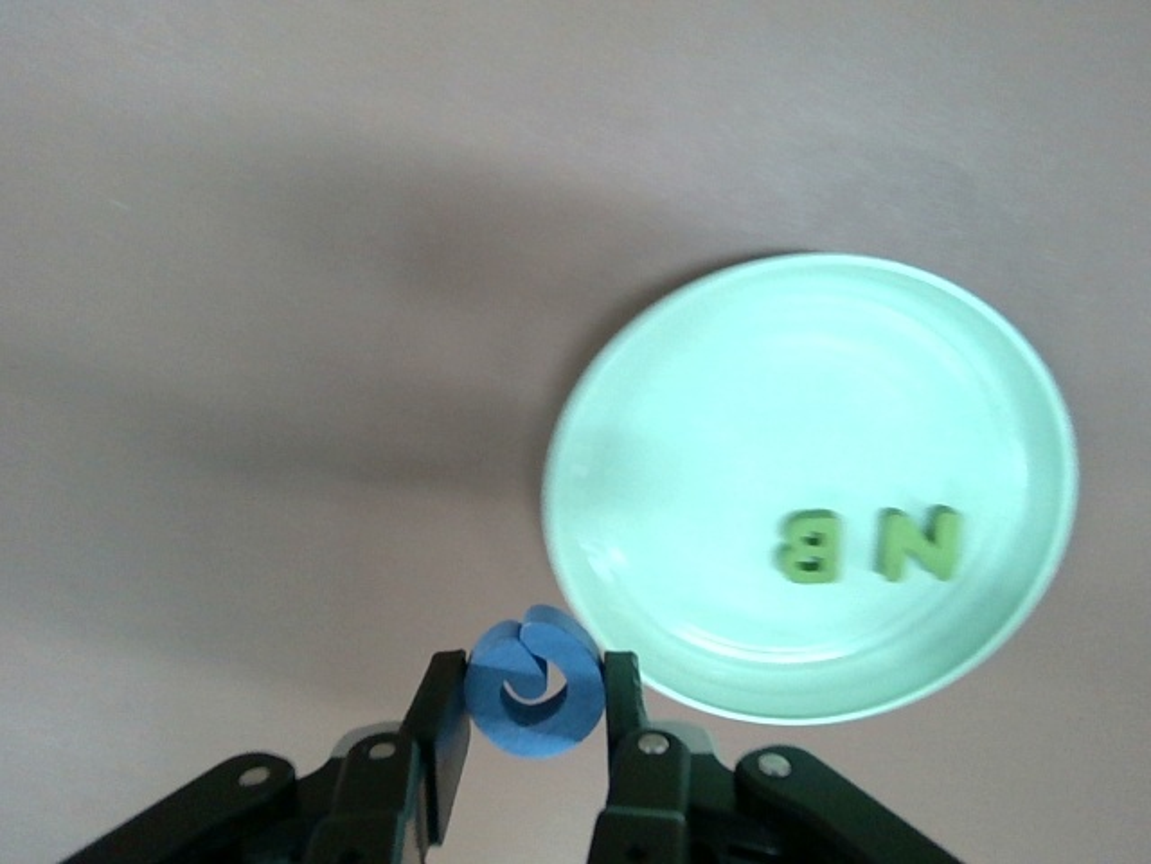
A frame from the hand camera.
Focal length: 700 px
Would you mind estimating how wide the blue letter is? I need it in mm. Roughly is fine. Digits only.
31
